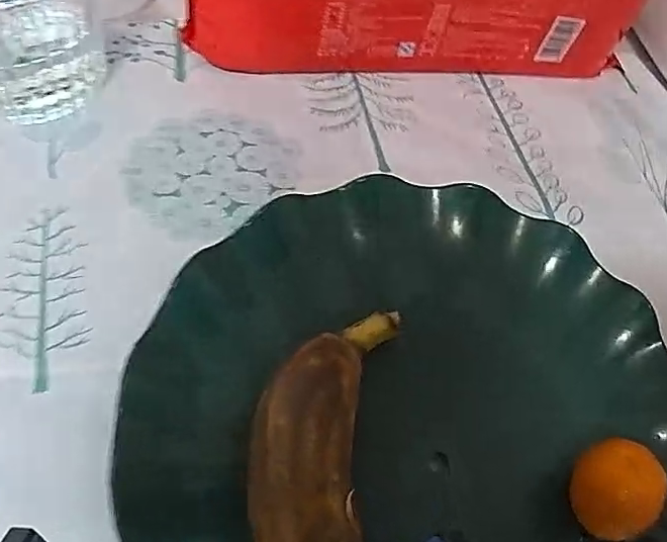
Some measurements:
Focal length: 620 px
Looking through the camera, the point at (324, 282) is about 259 mm away.
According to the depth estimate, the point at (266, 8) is 302 mm from the camera.
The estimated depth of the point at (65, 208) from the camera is 278 mm.
